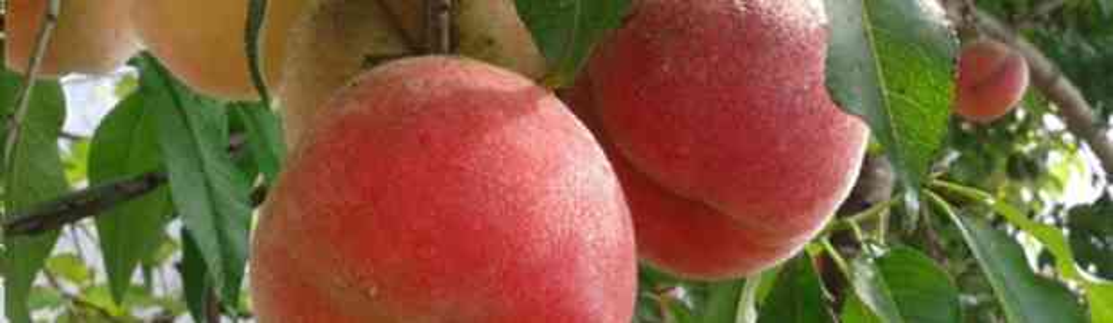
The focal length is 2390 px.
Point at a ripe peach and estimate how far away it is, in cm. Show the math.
Position in the image: (990, 81)
Edge pixels: (973, 121), (1004, 45)
Size in pixels = √((1004 - 973)² + (121 - 45)²) = 82 px
Actual size ≈ 6.3 cm
Distance = focal length × actual size / size in pixels = 2390 × 6.3 / 82 = 183.6 cm
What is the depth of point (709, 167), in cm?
81.1
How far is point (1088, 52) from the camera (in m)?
2.007
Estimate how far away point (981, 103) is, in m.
1.868
